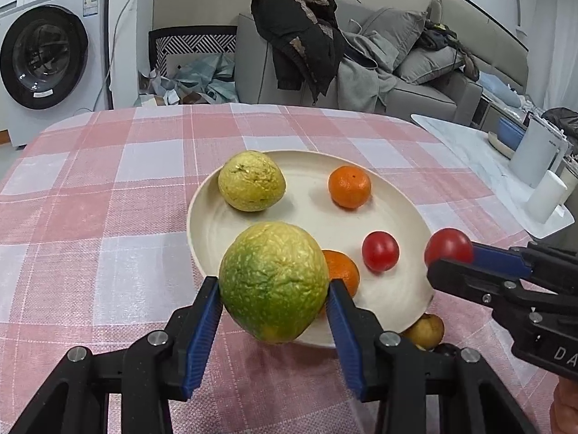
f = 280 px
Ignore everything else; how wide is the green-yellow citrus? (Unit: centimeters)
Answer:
4.4 cm
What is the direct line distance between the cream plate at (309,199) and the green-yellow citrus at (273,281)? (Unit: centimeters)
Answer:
16.9 cm
